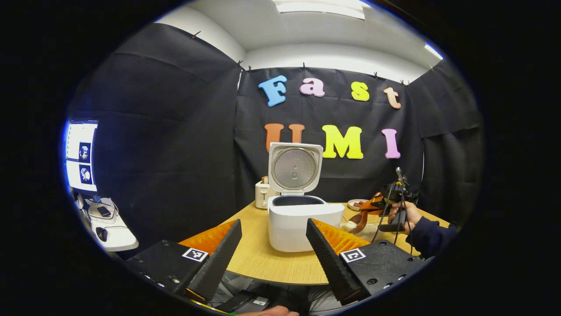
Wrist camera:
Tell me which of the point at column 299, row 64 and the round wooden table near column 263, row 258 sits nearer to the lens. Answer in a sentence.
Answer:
It's the round wooden table near column 263, row 258.
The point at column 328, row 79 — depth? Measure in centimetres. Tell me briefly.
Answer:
Looks like 106.2 cm.
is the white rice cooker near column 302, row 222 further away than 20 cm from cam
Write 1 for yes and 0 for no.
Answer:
1
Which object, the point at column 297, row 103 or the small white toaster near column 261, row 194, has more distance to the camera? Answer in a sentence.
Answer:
I think the point at column 297, row 103.
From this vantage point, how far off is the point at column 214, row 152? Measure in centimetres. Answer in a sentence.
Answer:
The point at column 214, row 152 sits about 92.4 cm away.
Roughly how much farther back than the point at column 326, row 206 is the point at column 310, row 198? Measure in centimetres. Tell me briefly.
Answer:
by 18.0 cm
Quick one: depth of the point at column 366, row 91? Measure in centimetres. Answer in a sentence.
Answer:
The point at column 366, row 91 sits about 100.4 cm away.
